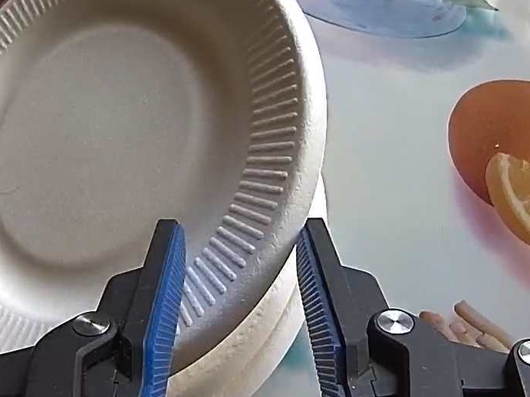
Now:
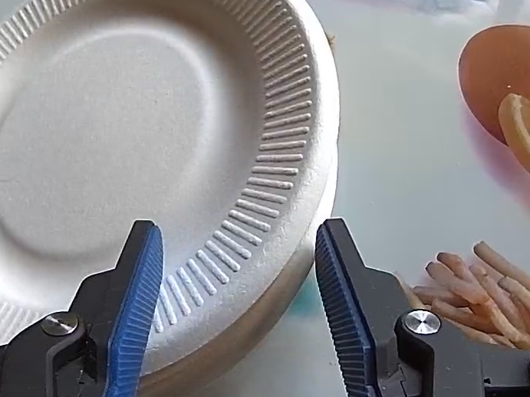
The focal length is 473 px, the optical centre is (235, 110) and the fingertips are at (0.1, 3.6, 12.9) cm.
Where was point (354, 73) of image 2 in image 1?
[347, 134]
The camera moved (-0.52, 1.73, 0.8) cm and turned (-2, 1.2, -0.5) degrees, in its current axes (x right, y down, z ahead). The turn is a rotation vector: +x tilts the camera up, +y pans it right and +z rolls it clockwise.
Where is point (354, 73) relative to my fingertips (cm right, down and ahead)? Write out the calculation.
Same point in image 1: (347, 134)
Lens distortion: small
Corrected for the turn = (347, 134) rotated by (2, -1.2, 0.5) degrees = (336, 118)
Parallax in y = 118 - 73 = 45 px
Pixels from centre = 118 - 110 = 8 px
Depth = (focal length * move down - pixels from centre * move ahead) / parallax = (473 * 1.73 - 8 * 0.8) / 45 = (818.29 - 6.4) / 45 = 811.89 / 45 = 18.0 cm
Right of the camera ≈ 4.7 cm
Down from the camera ≈ -1.4 cm
From the fingertips = (right, down, depth) - fingertips = (4.7, -1.4, 18.0) - (0.1, 3.6, 12.9) = (4.6, -5.0, 5.1) cm
Between the fingers? no
